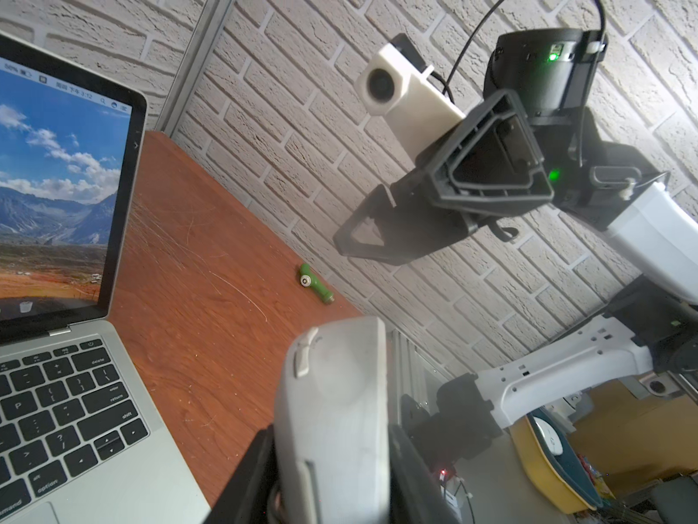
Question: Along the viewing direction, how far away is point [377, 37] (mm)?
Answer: 565 millimeters

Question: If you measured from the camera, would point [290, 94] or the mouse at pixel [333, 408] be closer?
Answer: The mouse at pixel [333, 408]

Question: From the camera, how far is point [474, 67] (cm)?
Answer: 55.5 centimeters

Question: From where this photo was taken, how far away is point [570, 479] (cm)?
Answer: 67.8 centimeters

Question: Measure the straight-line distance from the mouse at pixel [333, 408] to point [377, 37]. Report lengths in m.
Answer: 0.655 meters

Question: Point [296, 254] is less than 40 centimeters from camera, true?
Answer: Nope

